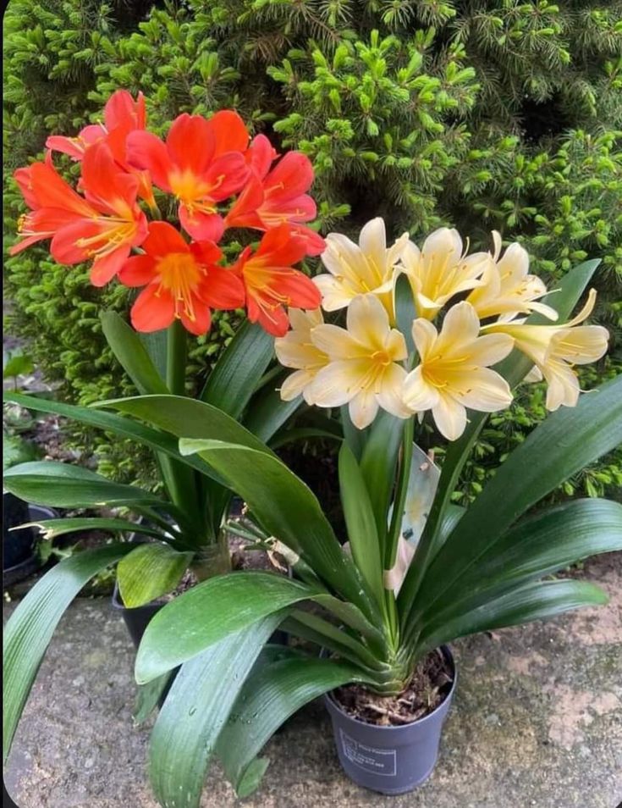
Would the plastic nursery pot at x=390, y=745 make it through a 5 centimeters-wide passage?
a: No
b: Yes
a
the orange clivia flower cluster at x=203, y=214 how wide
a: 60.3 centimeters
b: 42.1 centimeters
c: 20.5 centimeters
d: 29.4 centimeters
c
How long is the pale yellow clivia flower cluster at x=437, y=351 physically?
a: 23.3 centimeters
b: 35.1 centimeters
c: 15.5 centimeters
a
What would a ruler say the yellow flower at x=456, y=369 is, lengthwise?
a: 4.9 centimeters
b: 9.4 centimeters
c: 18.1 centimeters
b
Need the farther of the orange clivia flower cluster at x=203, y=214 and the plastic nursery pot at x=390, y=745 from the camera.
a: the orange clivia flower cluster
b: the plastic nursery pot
b
